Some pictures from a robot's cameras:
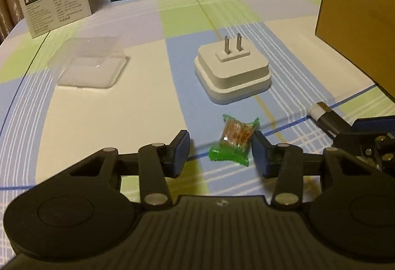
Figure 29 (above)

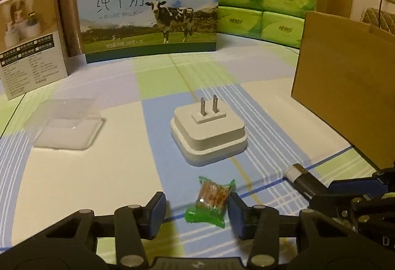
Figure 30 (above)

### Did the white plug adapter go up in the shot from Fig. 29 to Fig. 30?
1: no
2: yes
1

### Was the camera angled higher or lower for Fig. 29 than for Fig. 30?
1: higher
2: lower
2

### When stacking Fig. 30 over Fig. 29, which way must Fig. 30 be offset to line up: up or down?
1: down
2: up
2

